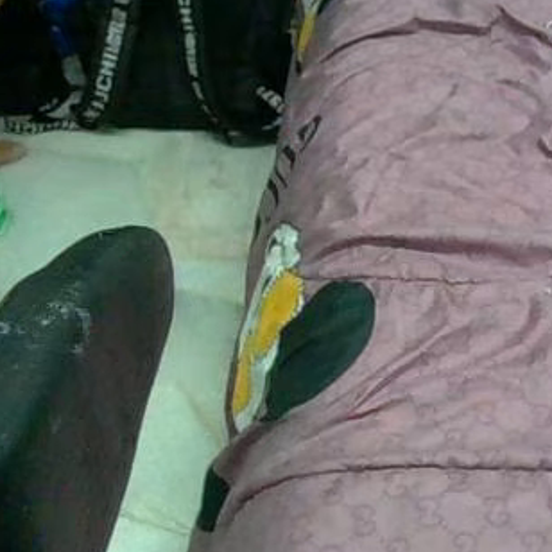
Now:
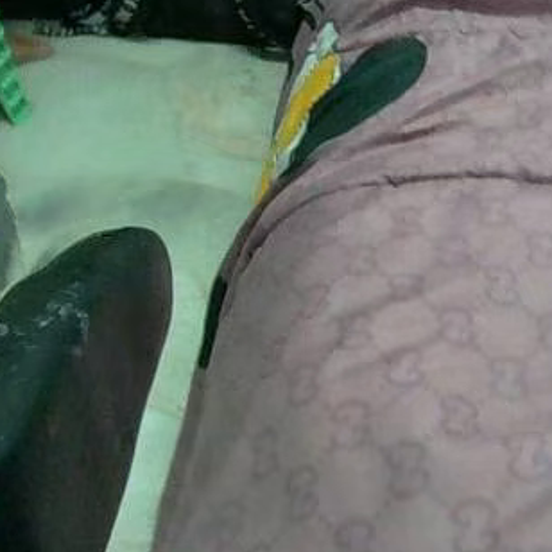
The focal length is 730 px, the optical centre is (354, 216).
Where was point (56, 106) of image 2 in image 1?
[36, 213]
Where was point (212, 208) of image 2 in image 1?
[192, 314]
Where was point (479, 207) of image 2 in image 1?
[418, 506]
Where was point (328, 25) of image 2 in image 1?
[290, 233]
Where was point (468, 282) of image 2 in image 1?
out of view
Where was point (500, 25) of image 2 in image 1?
[435, 273]
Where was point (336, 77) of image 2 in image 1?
[300, 305]
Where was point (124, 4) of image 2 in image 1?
[92, 105]
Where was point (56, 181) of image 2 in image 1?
hidden
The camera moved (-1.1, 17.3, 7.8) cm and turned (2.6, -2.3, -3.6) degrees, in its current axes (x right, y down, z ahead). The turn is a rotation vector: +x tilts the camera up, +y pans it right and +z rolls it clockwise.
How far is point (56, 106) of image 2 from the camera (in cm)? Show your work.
Same point in image 1: (36, 213)
Lens distortion: small
Corrected for the turn = (36, 213) rotated by (-2.6, 2.3, 3.6) degrees = (70, 227)
Parallax in y = 227 - 106 = 121 px
Pixels from centre = 227 - 216 = 11 px
Depth = (focal length * move down - pixels from centre * move ahead) / parallax = (730 * 17.3 - 11 * 7.8) / 121 = (12629 - 85.8) / 121 = 12543.2 / 121 = 103.7 cm
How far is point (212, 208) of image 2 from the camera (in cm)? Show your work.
Same point in image 1: (192, 314)
Lens distortion: small
Corrected for the turn = (192, 314) rotated by (-2.6, 2.3, 3.6) degrees = (215, 338)
Parallax in y = 338 - 208 = 130 px
Pixels from centre = 338 - 216 = 122 px
Depth = (focal length * move down - pixels from centre * move ahead) / parallax = (730 * 17.3 - 122 * 7.8) / 130 = (12629 - 951.6) / 130 = 11677.4 / 130 = 89.8 cm
